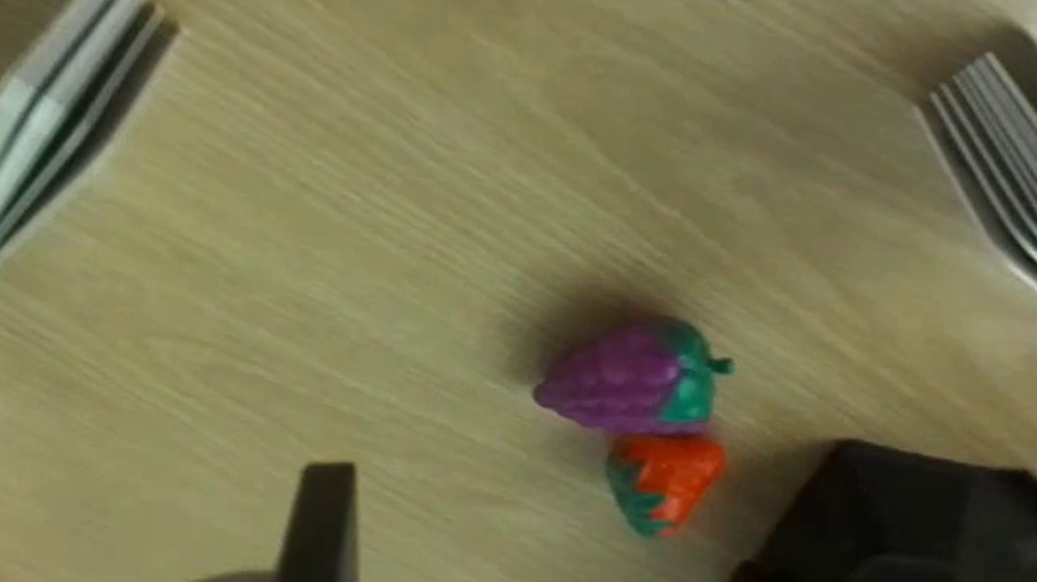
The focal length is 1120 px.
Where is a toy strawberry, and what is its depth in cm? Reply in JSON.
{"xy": [665, 470], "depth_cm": 47.5}
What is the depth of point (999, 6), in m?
0.38
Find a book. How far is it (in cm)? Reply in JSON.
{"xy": [75, 81], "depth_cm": 33.1}
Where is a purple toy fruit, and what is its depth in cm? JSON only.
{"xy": [632, 386], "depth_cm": 43.7}
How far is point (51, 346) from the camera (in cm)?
50.3
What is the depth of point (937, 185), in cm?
41.6
